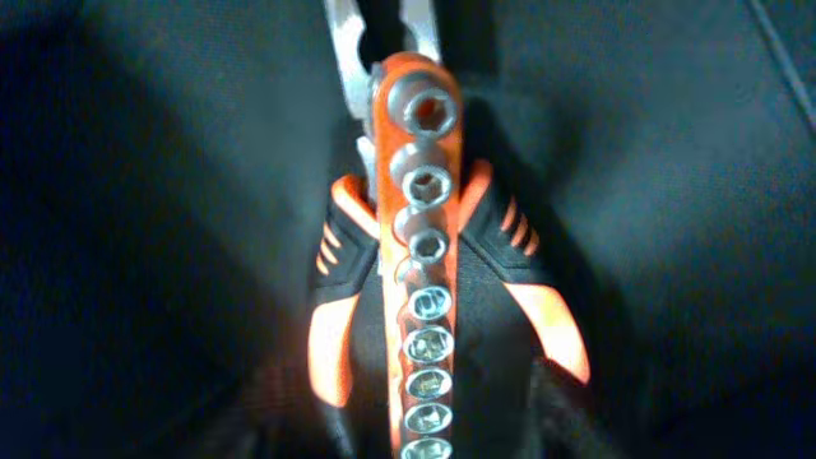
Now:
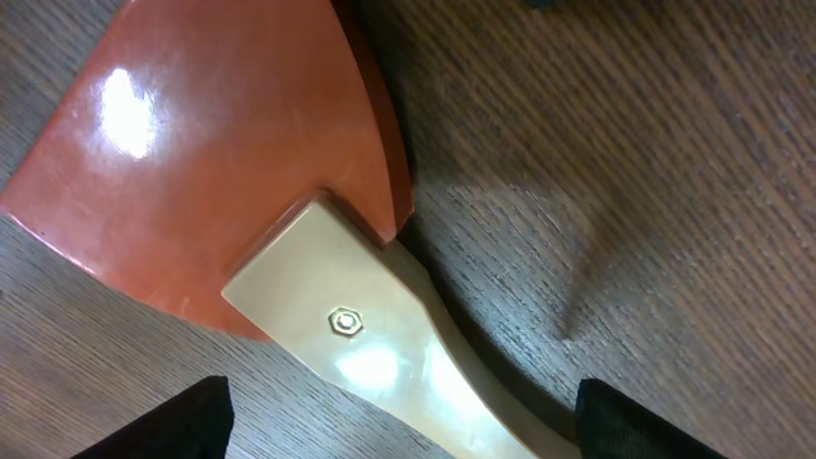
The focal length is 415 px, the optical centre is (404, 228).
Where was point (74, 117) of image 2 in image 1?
out of view
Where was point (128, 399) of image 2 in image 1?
out of view
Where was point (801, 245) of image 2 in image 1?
out of view
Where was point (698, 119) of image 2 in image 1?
out of view
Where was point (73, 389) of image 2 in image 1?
out of view
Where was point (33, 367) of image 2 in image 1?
out of view
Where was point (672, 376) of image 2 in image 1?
out of view
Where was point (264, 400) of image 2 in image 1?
out of view
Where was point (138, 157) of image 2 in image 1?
out of view
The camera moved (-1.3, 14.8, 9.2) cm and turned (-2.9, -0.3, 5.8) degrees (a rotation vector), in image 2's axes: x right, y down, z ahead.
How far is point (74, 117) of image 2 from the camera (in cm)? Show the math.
Same point in image 1: out of view, so can't triangulate
Depth ≈ 8.2 cm
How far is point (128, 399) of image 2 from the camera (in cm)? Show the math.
Same point in image 1: out of view, so can't triangulate
Depth ≈ 13.6 cm
